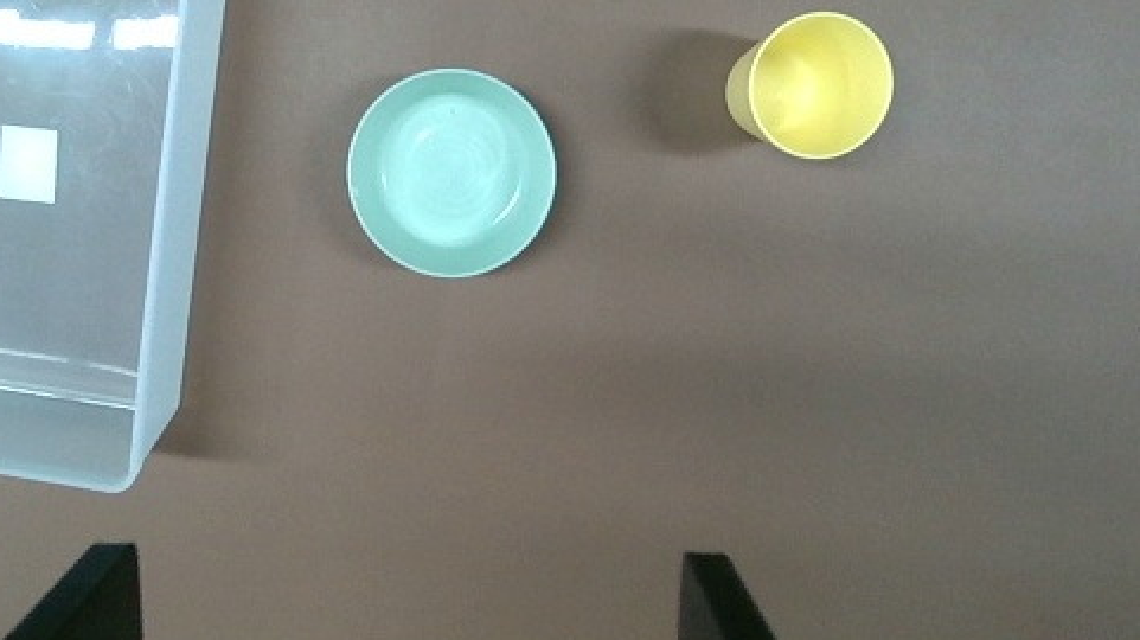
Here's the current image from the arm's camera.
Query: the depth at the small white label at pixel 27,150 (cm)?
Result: 57.0cm
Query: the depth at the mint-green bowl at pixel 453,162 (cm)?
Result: 56.9cm
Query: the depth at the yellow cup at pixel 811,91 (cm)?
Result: 55.4cm
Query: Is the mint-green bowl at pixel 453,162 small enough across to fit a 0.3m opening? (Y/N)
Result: Y
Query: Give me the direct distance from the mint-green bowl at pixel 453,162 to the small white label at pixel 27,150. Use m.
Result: 0.266m
